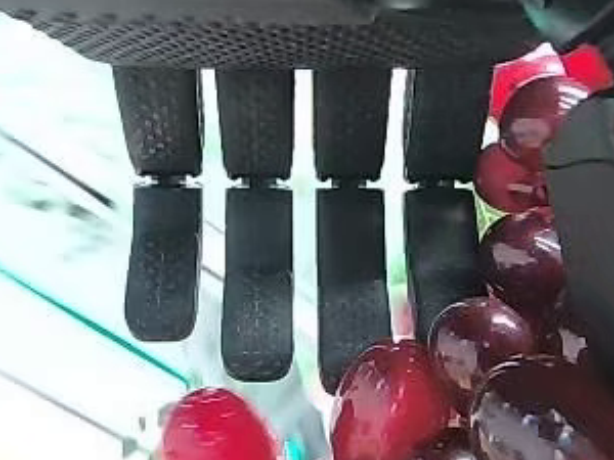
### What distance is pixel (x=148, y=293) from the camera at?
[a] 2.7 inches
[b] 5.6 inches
b

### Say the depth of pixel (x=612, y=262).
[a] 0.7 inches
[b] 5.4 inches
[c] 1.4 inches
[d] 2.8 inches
d

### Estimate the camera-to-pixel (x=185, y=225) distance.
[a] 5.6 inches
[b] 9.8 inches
a

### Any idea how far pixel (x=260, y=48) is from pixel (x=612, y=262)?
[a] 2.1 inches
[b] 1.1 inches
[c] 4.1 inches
a

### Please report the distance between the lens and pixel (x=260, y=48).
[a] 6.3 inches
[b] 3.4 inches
b

